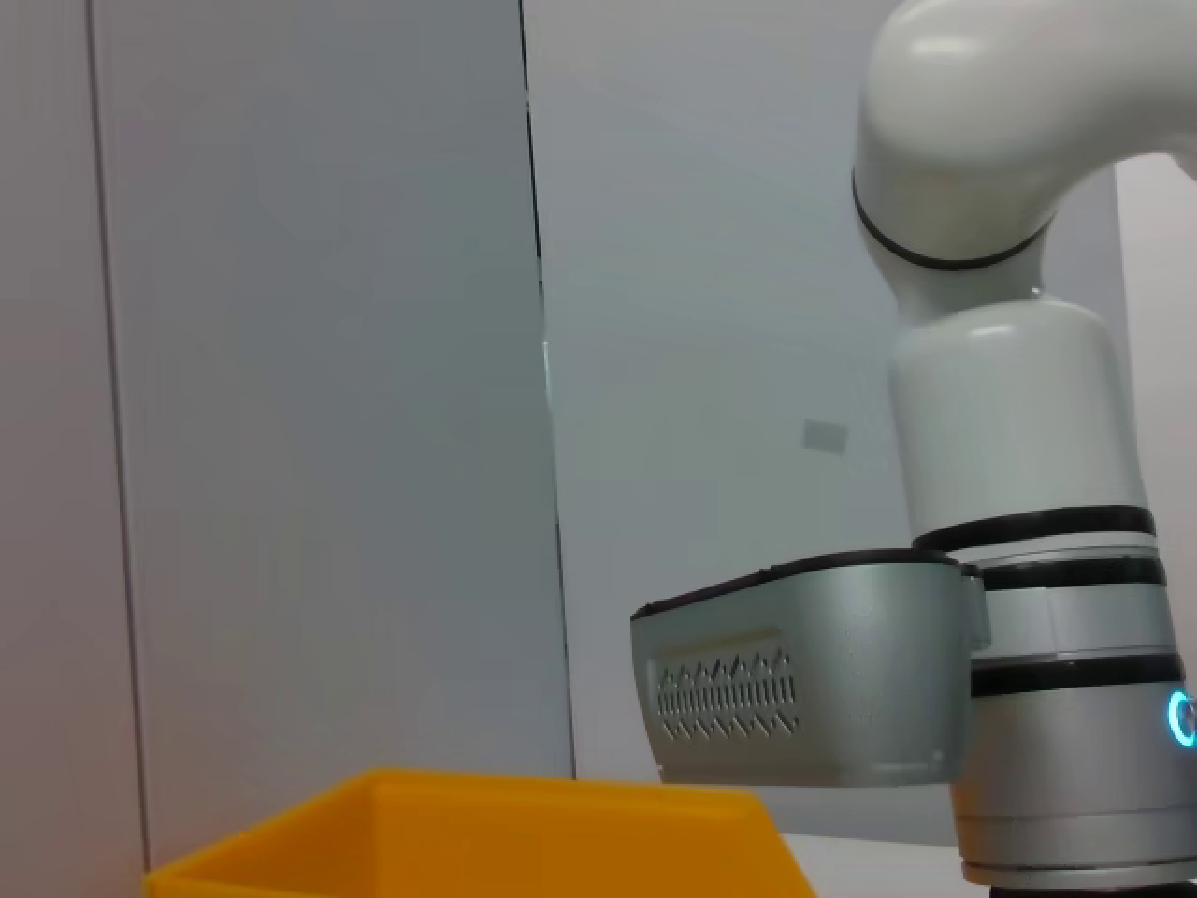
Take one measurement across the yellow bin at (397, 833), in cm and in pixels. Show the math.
True size ≈ 21.2 cm
Edges: (238, 834), (777, 834)
Size in pixels = 777 - 238 = 539 px
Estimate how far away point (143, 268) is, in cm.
50.6
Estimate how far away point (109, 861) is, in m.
0.463
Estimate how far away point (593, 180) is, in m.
0.866
